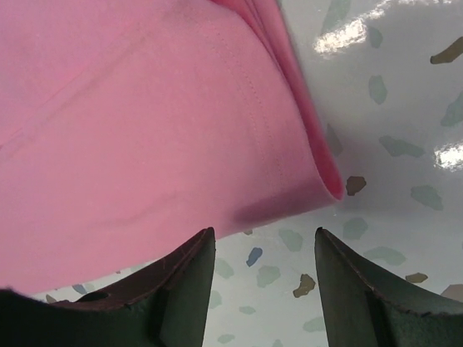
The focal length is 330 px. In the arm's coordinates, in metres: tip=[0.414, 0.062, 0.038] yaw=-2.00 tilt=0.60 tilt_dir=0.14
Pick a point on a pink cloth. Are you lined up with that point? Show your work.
Pink cloth: at (157, 121)
Spot straight below the gripper: (281, 214)
Offset right in the picture ~ -0.071 m
Offset up in the picture ~ 0.045 m
Picture right, in the arm's axes = (cos(yaw), sin(yaw)) = (cos(-2.00), sin(-2.00)) = (-0.416, -0.909)
Picture up, in the arm's axes = (-sin(yaw), cos(yaw)) = (0.909, -0.416)
Move = offset right * picture right + offset up * picture up = -0.071 * (-0.416, -0.909) + 0.045 * (0.909, -0.416) = (0.070, 0.046) m
Target = tip + move = (0.414, 0.062) + (0.070, 0.046) = (0.484, 0.108) m
Length of the move = sqrt(0.070**2 + 0.046**2) = 0.084 m
Lined up (within 0.02 m)? 0.084 >= 0.02, so no
